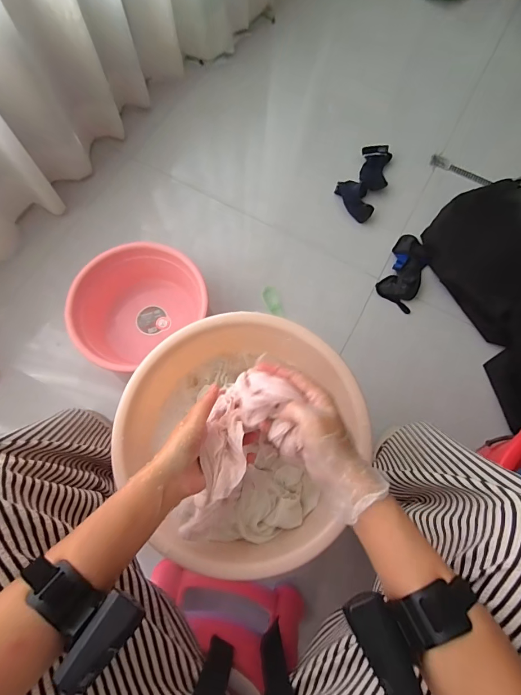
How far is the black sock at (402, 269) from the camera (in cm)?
90.1
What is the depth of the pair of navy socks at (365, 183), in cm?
100.2
